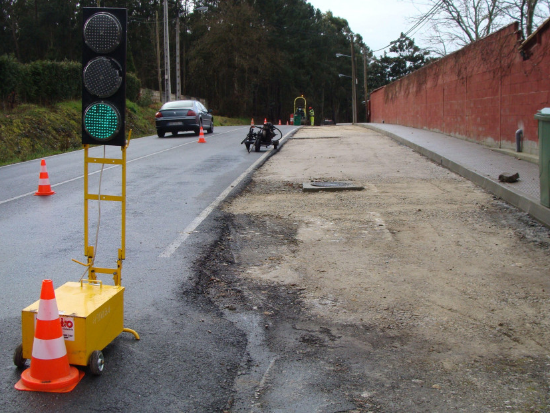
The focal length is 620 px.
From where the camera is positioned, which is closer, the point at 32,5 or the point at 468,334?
the point at 468,334

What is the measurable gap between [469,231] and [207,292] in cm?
395

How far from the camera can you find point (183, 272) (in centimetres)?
608

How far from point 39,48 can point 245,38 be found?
71.4 feet

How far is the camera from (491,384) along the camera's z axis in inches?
147

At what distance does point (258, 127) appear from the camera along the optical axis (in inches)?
776

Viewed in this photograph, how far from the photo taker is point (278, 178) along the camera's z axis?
1301 centimetres

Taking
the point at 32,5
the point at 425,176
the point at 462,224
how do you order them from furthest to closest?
the point at 32,5 → the point at 425,176 → the point at 462,224

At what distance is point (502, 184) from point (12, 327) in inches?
324

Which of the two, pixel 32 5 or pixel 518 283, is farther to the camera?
pixel 32 5

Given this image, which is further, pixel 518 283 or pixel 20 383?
pixel 518 283

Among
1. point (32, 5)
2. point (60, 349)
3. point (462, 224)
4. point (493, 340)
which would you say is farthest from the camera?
point (32, 5)

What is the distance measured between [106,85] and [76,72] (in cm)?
2809

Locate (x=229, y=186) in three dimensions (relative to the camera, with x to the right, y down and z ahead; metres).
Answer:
(-0.89, -0.39, 12.03)

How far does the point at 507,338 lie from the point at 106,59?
11.3ft

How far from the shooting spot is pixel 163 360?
4050 mm

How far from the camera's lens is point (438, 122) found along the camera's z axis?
84.1 feet

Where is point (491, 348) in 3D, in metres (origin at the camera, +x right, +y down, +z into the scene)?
(1.49, 0.98, 4.30)

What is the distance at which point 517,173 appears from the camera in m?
10.7

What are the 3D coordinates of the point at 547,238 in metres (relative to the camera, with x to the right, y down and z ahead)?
(3.24, 0.38, 7.43)

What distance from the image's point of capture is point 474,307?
5163mm

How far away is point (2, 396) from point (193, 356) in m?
1.17

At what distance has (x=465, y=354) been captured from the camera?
13.8ft
